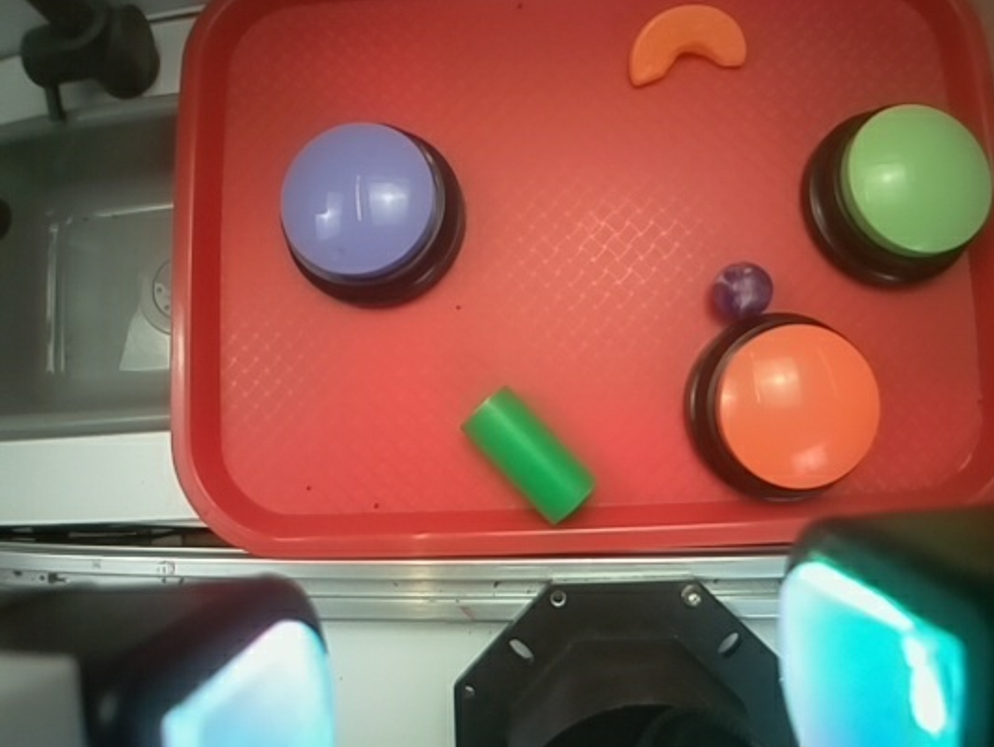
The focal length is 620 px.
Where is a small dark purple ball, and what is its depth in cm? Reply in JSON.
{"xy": [743, 285], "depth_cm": 27.4}
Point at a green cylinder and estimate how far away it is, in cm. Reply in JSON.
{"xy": [533, 455], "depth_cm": 27.4}
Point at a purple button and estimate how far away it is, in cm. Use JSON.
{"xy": [363, 207], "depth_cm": 26.9}
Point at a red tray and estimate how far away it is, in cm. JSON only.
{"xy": [224, 496], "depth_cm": 28.5}
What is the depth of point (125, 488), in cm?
29.3
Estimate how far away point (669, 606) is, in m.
0.275
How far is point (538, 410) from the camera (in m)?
0.296
